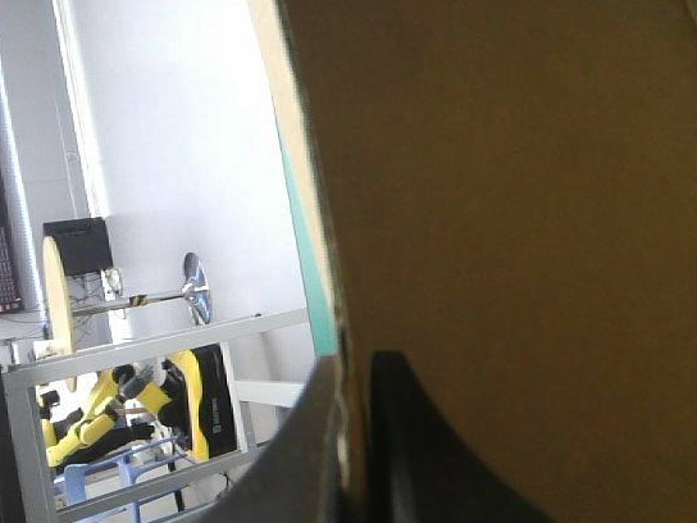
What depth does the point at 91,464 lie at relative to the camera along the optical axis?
4.383 meters

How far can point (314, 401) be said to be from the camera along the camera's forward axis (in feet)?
0.320

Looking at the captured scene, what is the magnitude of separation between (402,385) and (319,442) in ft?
0.070

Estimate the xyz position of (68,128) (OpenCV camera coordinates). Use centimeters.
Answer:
(-206.4, -98.3, 470.6)

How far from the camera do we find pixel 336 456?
0.084 meters

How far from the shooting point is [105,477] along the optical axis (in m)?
4.431

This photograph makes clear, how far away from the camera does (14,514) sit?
208.6 centimetres

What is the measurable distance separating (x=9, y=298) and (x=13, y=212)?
0.600 meters

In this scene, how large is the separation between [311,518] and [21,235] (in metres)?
5.021

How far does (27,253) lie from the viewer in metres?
4.534

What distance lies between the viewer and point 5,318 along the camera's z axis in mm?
4487

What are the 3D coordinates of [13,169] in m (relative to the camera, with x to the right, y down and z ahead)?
(-2.350, -0.647, 4.502)

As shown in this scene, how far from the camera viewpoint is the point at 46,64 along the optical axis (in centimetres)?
462.6

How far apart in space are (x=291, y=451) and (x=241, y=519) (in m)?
0.016

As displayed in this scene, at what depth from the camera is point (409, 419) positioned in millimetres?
92

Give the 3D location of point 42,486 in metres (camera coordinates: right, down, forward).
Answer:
(-0.992, 0.730, 2.127)

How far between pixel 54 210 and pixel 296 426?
5.032m
